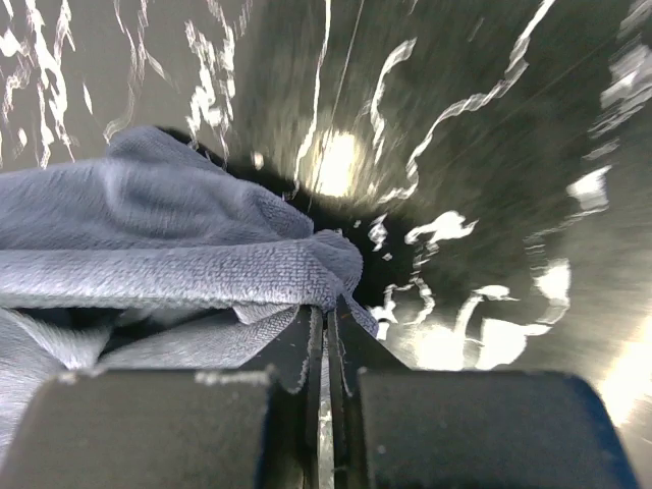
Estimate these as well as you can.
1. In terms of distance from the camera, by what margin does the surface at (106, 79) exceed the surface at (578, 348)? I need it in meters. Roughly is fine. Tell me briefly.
Roughly 0.05 metres.
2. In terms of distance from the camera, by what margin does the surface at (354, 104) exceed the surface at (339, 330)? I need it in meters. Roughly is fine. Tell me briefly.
Roughly 0.04 metres.
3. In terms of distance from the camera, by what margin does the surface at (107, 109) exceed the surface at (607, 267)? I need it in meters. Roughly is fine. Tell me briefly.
Roughly 0.06 metres.
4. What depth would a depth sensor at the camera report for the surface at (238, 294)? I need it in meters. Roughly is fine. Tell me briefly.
Roughly 0.12 metres.
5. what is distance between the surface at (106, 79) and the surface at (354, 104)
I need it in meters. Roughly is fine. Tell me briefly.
Roughly 0.13 metres.
